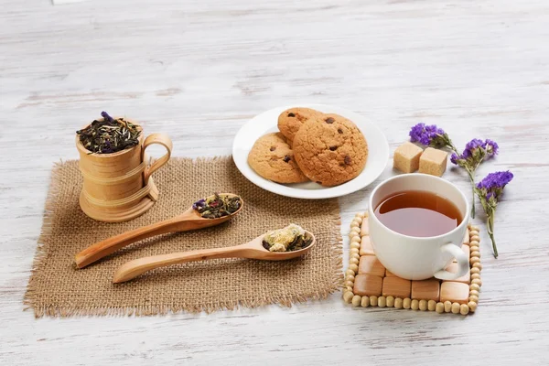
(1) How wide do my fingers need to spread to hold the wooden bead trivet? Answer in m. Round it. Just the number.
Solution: 0.12
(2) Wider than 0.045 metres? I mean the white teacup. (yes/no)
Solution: Yes
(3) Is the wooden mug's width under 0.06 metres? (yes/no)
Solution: No
